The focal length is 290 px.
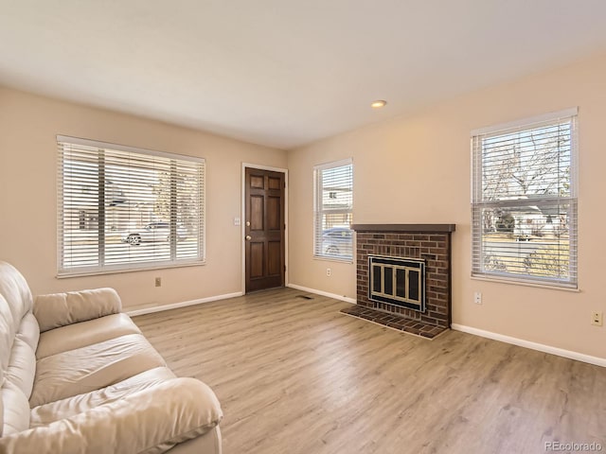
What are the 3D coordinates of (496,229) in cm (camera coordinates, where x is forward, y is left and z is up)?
(299, -197, -2)

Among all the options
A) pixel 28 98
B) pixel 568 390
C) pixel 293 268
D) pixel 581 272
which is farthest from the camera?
pixel 293 268

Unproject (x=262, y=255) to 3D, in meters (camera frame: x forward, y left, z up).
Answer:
(5.18, 0.71, -0.51)

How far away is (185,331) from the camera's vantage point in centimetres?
323

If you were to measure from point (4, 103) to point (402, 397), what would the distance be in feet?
14.7

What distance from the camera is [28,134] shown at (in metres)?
3.09

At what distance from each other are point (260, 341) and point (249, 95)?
257 cm

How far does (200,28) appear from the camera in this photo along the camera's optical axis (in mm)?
2094

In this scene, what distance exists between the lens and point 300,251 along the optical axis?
207 inches

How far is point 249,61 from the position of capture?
249 centimetres

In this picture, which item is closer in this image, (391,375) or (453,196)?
(391,375)

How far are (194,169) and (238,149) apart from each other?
0.81 meters

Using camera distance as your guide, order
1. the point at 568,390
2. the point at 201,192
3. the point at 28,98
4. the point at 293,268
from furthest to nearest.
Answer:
the point at 293,268, the point at 201,192, the point at 28,98, the point at 568,390

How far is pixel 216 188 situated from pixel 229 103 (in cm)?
152

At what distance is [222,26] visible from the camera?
6.81 ft

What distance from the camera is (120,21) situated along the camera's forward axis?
6.58ft

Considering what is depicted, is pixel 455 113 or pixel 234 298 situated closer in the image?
pixel 455 113

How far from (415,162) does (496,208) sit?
1.04 m

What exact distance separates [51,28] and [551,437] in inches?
161

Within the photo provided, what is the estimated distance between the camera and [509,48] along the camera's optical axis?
232 centimetres

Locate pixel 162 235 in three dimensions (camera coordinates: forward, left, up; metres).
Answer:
(4.05, 1.93, -0.11)

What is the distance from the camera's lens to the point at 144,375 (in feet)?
4.83

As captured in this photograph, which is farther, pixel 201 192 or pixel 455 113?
pixel 201 192
